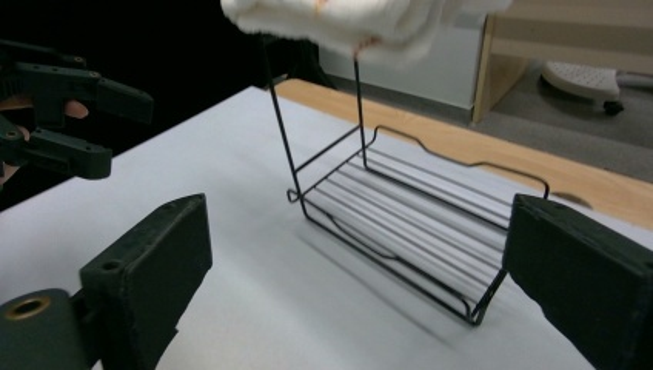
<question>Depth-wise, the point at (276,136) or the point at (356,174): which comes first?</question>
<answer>The point at (356,174).</answer>
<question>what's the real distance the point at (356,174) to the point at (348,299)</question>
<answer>About 17.0 cm.</answer>
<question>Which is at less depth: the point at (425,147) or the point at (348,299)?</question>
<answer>The point at (348,299).</answer>
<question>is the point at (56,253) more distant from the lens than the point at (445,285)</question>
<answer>Yes.</answer>
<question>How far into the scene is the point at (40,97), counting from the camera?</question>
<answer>About 24.2 cm.</answer>
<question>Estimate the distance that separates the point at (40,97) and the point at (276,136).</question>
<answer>About 30.4 cm.</answer>
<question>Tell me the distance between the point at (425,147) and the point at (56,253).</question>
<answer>About 48.0 cm.</answer>
